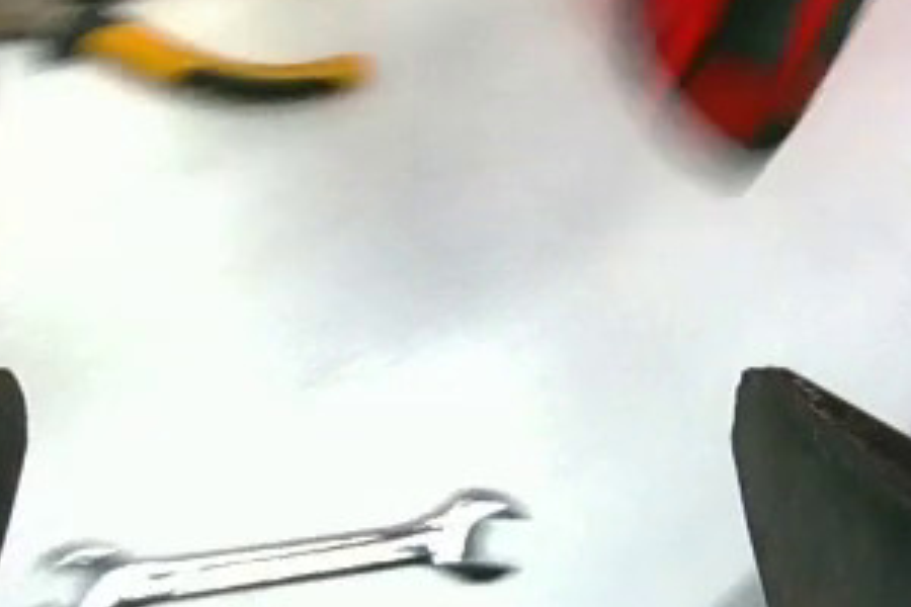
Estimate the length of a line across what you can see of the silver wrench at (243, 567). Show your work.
Physical size ≈ 12.8 cm
Edge pixels: (73, 591), (489, 535)
Size in the image = √((489 − 73)² + (591 − 535)²) = 420 px
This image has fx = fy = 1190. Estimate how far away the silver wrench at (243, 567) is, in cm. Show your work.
Depth = focal length × physical size / size in the image = 1190 × 12.8 / 420 = 36.3 cm
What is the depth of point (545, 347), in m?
0.395
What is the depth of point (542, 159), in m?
0.402
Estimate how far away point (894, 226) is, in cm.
45.9
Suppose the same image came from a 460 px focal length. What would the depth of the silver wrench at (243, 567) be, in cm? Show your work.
Depth = focal length × physical size / size in the image = 460 × 12.8 / 420 = 14.0 cm
